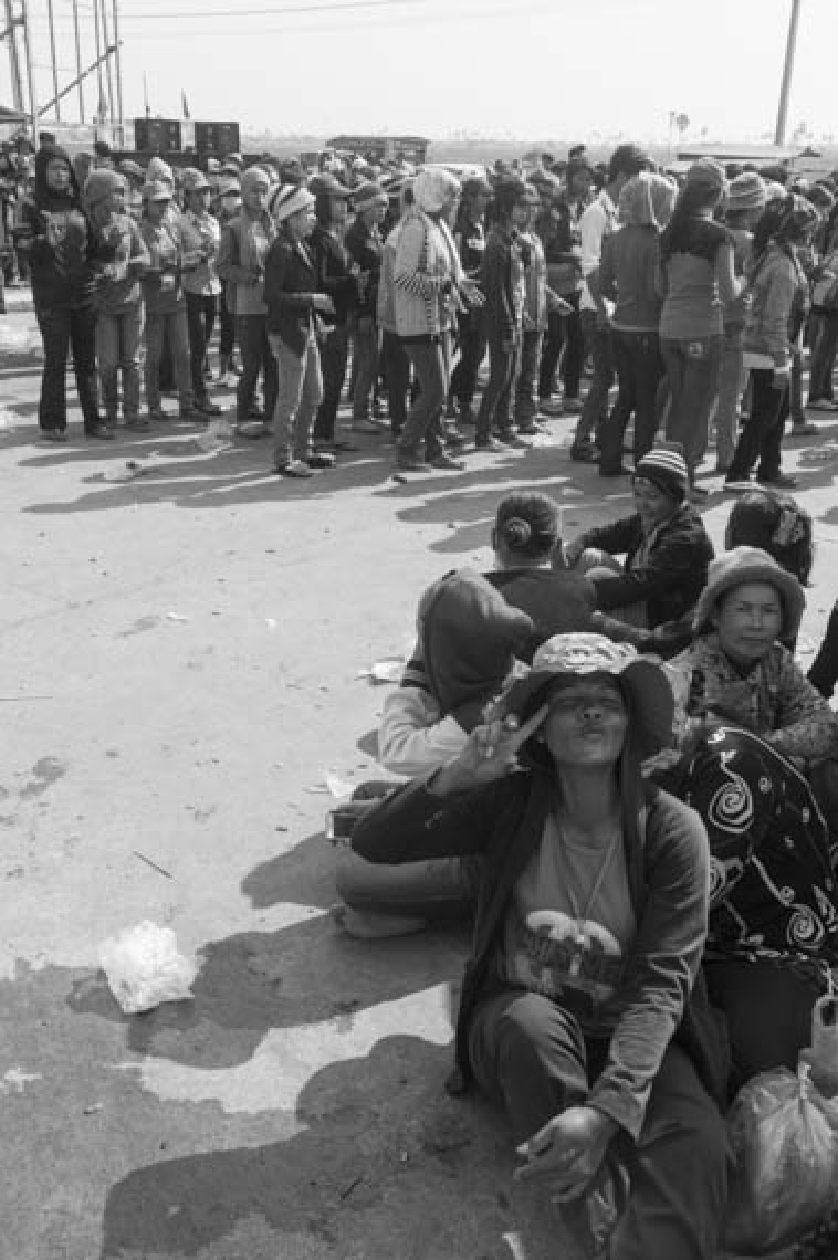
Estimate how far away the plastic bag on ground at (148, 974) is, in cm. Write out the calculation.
Opposite edges: (107, 988), (194, 955)
Real size ≈ 25.5 cm
Size in the image = sqrt((194 - 107)^2 + (988 - 955)^2) = 93 px
Focal length ≈ 1170 px
Distance = focal length * real size / size in the image = 1170 * 25.5 / 93 = 320.8 cm
